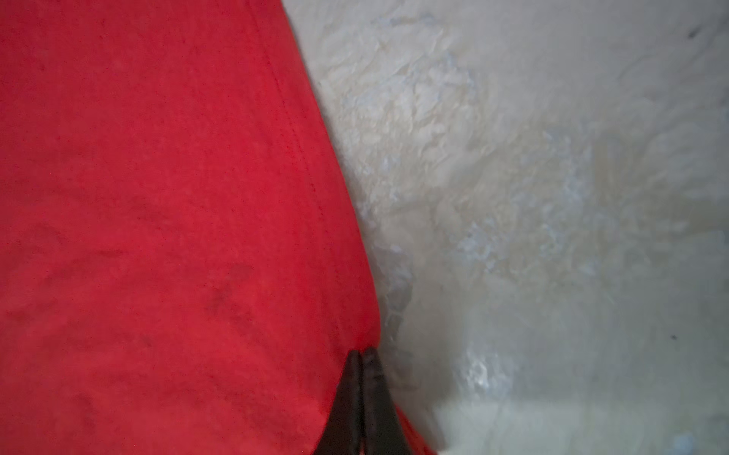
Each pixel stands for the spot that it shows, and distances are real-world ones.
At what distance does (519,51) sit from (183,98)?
0.141m

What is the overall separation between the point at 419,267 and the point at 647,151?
92 mm

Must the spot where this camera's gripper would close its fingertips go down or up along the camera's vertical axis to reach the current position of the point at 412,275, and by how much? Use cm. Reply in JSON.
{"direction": "up", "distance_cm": 3.1}

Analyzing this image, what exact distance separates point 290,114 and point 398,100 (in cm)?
4.6

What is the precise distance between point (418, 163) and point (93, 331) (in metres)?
0.168

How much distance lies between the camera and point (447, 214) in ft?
0.342

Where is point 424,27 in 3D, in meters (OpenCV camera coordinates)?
(0.026, -0.075, 0.104)

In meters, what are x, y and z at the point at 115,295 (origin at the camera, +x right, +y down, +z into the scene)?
(-0.114, 0.031, 0.119)

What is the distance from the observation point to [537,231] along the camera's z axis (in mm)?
99

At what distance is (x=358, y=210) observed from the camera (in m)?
0.109

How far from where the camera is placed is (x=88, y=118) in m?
0.120

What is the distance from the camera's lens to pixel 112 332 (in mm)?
120

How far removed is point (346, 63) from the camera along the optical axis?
10.9cm

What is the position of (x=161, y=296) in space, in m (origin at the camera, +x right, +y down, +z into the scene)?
(-0.090, 0.030, 0.115)

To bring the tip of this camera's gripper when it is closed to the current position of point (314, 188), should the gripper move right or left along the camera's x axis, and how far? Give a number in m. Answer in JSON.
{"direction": "left", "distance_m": 0.019}

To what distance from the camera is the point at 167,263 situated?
0.375 feet

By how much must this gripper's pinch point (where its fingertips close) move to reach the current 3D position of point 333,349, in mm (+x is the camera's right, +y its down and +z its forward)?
(-10, -1, 14)

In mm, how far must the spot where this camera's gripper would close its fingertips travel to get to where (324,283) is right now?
34

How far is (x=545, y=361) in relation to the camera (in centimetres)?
10.0

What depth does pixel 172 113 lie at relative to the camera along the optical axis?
0.372ft

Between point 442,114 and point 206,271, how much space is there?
0.118m
